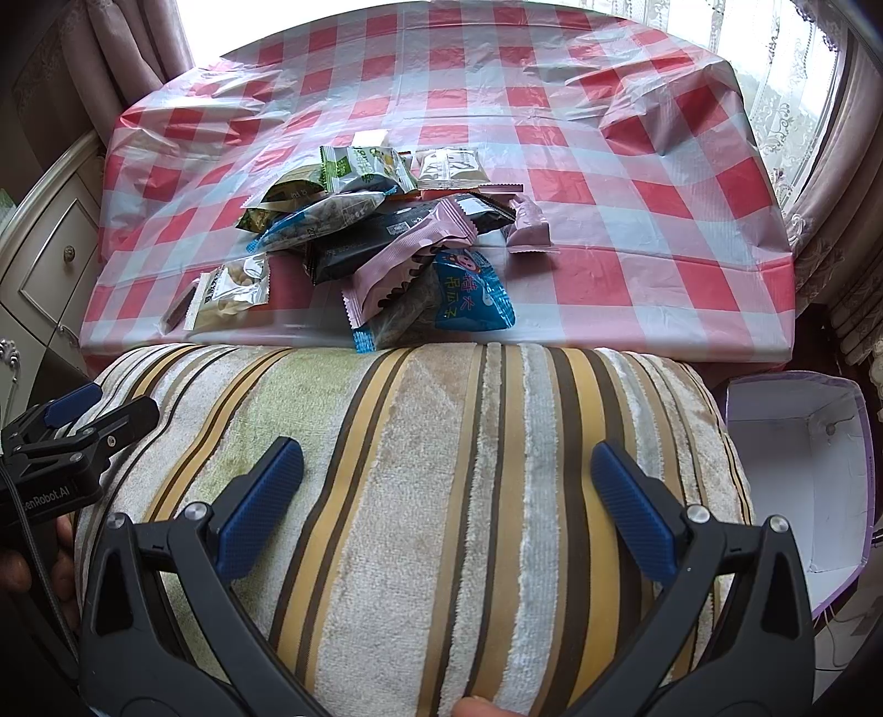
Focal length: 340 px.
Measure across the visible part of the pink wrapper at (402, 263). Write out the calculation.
True size ~ 8.4 cm
Edge pixels: (346, 307), (465, 215)
Size in the image = sqrt((465 - 346)**2 + (307 - 215)**2) = 150 px
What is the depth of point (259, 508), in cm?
7.2
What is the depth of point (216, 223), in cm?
29.7
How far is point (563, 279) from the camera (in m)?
0.222
